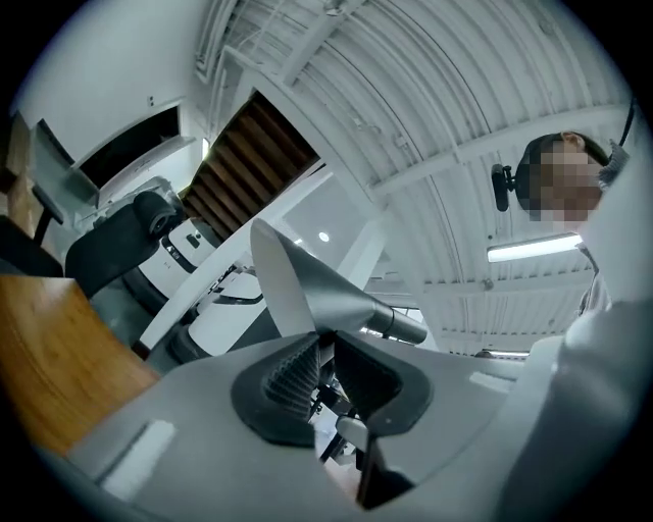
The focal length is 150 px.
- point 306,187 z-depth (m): 1.40
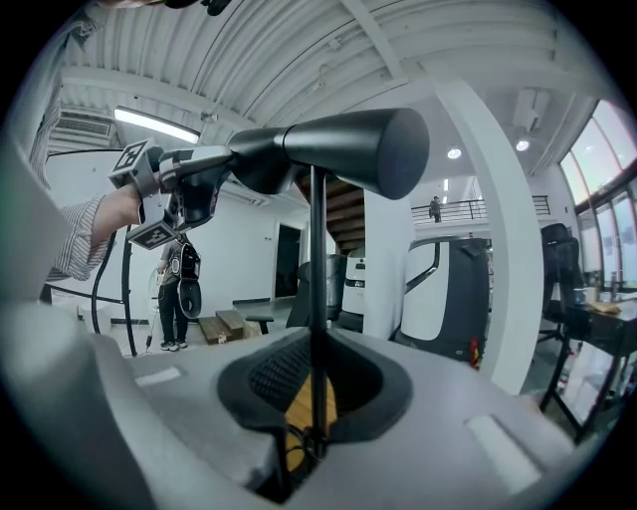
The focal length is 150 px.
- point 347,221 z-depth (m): 2.96
